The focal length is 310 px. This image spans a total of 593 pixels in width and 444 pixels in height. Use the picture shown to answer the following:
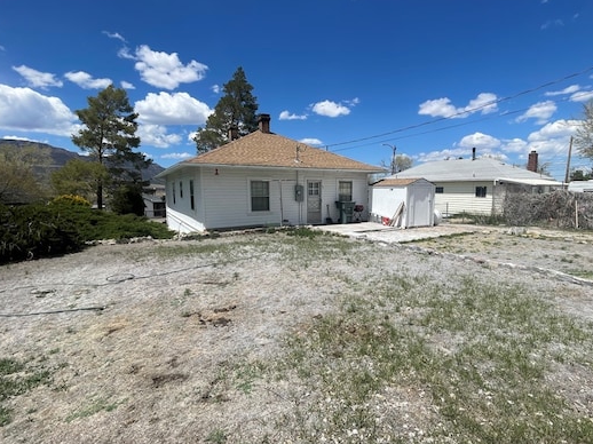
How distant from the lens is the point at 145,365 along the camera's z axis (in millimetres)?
3140

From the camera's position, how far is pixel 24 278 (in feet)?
21.1

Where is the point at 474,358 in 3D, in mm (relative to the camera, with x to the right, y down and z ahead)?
(1757, 1344, 2991)

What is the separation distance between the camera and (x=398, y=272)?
19.9ft

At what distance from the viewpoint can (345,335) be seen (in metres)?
3.55

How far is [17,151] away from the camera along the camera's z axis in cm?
2514

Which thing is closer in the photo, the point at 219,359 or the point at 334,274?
the point at 219,359

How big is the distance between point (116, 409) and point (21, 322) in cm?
287

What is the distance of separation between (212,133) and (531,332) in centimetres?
2988

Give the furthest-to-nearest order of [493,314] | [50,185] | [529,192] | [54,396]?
[50,185] → [529,192] → [493,314] → [54,396]

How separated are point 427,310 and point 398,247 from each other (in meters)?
4.59

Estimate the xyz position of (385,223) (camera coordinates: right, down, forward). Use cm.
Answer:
(386, 7, 1325)

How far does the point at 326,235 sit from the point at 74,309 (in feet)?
24.9

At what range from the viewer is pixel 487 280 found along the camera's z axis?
17.8 feet

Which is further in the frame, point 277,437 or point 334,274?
point 334,274

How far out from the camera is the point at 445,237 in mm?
10589

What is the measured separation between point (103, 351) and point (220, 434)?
76.6 inches

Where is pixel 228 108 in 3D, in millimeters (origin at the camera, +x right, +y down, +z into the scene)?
(-6244, -10649, 29610)

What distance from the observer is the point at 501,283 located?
530cm

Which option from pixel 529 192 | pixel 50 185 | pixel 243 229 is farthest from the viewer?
pixel 50 185

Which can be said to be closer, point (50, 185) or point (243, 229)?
point (243, 229)

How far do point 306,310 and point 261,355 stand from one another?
122 cm

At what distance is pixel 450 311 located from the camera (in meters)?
4.12
